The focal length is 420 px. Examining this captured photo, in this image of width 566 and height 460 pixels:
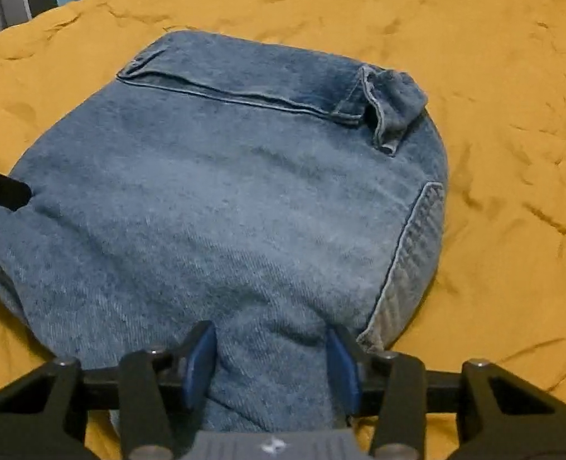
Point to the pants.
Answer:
(225, 196)

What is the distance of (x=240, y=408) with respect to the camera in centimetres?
12.1

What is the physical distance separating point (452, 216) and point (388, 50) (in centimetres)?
28.1

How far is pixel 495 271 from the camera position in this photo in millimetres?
196

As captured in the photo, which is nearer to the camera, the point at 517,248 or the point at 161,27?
the point at 517,248

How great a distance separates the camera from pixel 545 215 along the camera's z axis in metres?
0.23

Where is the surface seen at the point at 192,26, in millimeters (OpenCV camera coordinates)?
(-117, -266, 493)

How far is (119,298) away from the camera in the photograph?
15.2 cm

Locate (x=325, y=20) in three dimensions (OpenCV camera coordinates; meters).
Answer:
(0.058, -0.282, 0.511)

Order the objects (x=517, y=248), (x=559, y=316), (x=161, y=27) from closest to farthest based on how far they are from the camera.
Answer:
(x=559, y=316) < (x=517, y=248) < (x=161, y=27)

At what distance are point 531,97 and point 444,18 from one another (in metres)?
0.27

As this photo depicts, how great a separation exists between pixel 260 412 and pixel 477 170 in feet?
0.72

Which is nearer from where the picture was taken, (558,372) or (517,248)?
(558,372)

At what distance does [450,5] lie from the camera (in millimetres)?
601

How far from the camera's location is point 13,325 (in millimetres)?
181

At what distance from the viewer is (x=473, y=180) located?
25.2 cm

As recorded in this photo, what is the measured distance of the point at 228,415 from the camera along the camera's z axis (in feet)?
0.40

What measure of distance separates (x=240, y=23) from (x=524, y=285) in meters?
0.47
